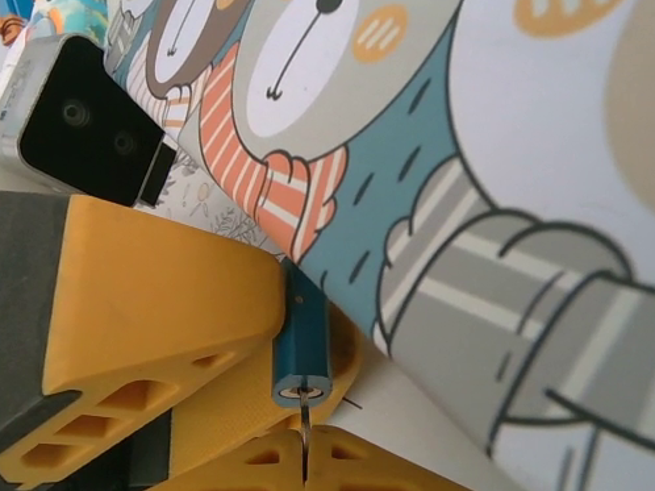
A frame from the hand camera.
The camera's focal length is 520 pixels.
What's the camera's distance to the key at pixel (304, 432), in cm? Roughly 8.9 cm.
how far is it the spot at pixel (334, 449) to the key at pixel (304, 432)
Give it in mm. That's roughly 8 mm.
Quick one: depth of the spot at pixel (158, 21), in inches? Maybe 4.6 in.
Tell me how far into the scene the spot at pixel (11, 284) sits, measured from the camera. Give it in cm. 8.8 cm, roughly.
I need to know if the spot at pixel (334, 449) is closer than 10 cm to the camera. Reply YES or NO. YES
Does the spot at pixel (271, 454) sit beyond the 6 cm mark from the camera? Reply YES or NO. YES
